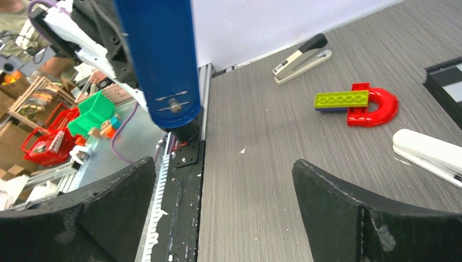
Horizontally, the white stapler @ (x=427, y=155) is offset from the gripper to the right.
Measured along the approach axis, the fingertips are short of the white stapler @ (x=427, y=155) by 103 millimetres.
